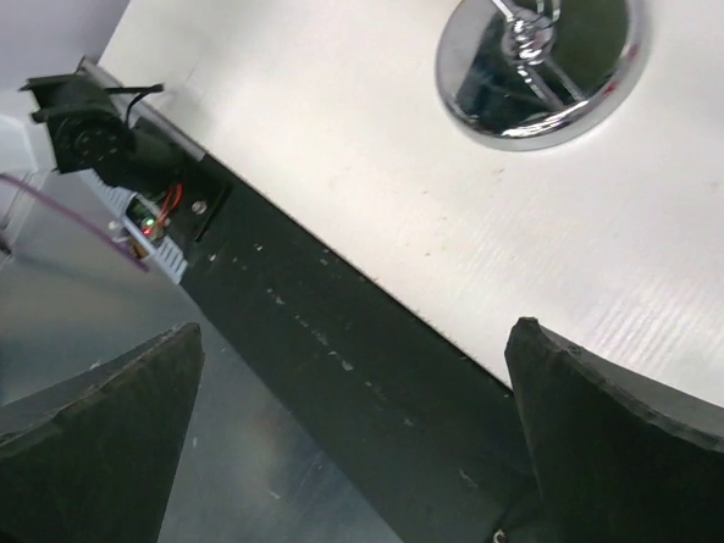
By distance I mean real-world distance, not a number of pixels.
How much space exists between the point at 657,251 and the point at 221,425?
0.38 metres

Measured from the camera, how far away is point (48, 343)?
2.169ft

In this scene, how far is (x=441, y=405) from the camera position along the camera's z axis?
1.221 feet

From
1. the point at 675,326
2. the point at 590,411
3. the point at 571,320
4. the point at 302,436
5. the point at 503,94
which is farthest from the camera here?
the point at 302,436

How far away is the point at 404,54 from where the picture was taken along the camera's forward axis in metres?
0.44

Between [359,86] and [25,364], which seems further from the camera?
[25,364]

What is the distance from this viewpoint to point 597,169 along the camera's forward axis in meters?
0.34

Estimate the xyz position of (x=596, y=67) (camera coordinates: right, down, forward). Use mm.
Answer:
(150, -131, 336)

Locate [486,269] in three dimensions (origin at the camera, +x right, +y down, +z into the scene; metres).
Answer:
(0.088, -0.002, 0.373)

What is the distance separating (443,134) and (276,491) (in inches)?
12.54

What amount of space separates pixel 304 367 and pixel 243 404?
75 mm

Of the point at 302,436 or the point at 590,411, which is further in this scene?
the point at 302,436

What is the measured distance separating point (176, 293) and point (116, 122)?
0.578 feet

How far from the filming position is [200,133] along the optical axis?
0.57 metres

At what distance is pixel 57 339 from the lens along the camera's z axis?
25.64 inches

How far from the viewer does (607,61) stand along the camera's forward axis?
33.3 cm

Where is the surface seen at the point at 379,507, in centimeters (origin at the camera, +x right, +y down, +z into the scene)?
(1.2, 17.1, 38.3)

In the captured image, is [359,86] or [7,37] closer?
[359,86]

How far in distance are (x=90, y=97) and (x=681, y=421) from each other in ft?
1.73

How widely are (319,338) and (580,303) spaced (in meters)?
0.21

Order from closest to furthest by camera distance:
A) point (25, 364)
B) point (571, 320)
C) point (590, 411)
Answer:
point (590, 411) → point (571, 320) → point (25, 364)

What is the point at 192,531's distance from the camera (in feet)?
1.56

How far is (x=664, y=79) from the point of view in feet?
1.09
